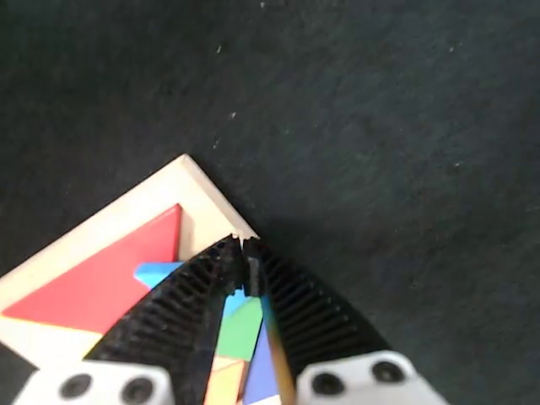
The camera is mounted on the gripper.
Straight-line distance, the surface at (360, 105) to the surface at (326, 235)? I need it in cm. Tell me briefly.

4.9 centimeters

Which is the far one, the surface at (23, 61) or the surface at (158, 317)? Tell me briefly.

The more distant is the surface at (23, 61).

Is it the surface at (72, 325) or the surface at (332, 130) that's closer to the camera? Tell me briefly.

I'd say the surface at (332, 130).

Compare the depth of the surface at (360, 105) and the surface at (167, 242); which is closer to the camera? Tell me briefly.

The surface at (360, 105) is closer to the camera.

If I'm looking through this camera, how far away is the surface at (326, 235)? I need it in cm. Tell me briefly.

Roughly 14.2 centimeters from the viewpoint.

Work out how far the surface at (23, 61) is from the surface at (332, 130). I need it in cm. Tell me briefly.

They're about 9.6 centimeters apart.

